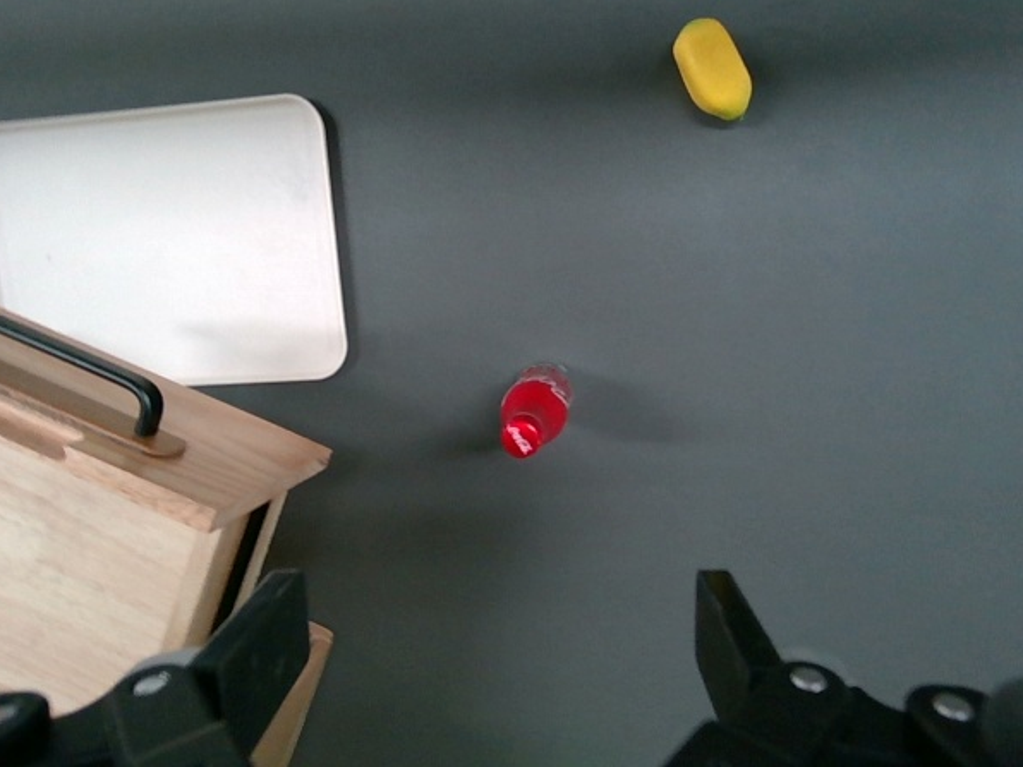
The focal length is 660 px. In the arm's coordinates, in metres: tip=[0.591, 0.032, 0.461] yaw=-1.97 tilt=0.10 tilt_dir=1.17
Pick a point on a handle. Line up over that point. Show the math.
Handle: at (69, 354)
Where the gripper would land: (577, 347)
Error right in the image ≈ -0.287 m
Error up in the image ≈ 0.030 m
Image right, in the arm's axes = (cos(yaw), sin(yaw)) = (cos(-1.97), sin(-1.97)) = (-0.389, -0.921)
Image up, in the arm's axes = (-sin(yaw), cos(yaw)) = (0.921, -0.389)
Move = error right * image right + error up * image up = -0.287 * (-0.389, -0.921) + 0.030 * (0.921, -0.389) = (0.139, 0.253) m
Goal = tip + move = (0.591, 0.032) + (0.139, 0.253) = (0.730, 0.285) m
Length of the move = sqrt(0.139^2 + 0.253^2) = 0.289 m
Already lined up (within 0.02 m)? 0.289 >= 0.02, so no
